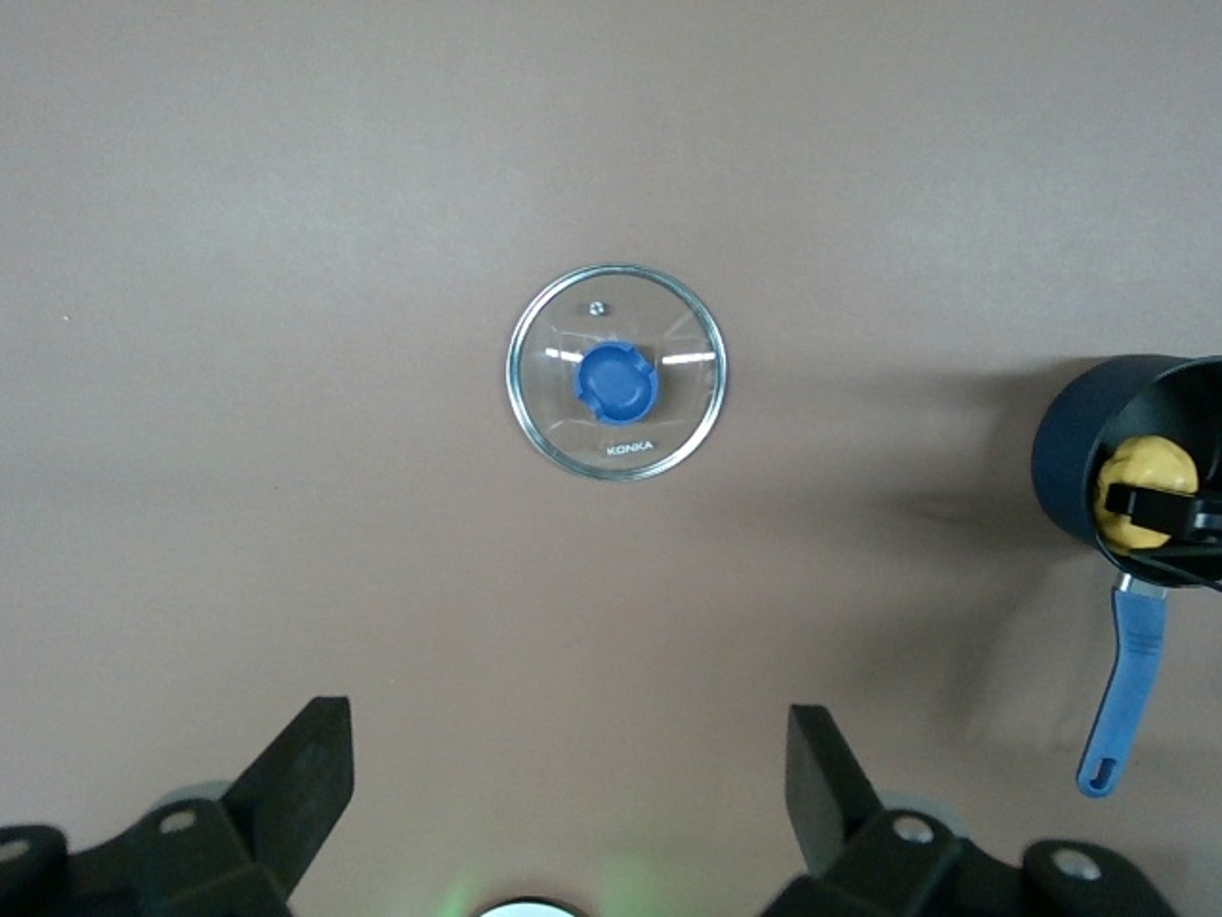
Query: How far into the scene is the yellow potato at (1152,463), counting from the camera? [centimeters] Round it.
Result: 52 centimeters.
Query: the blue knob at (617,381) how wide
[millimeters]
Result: 62 millimeters.
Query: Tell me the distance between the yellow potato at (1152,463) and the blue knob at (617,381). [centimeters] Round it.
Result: 38 centimeters.
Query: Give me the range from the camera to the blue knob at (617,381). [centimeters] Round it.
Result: 53 centimeters.
